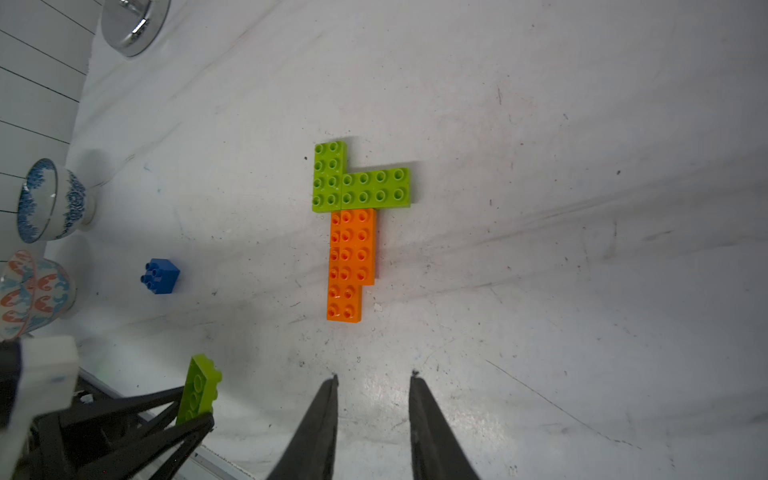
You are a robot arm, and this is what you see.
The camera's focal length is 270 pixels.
To grab the blue brick @ x=160, y=276, do I steer left or right? Answer: Left
Estimate the distance from the camera to the blue brick @ x=160, y=276. Use m. Answer: 0.333m
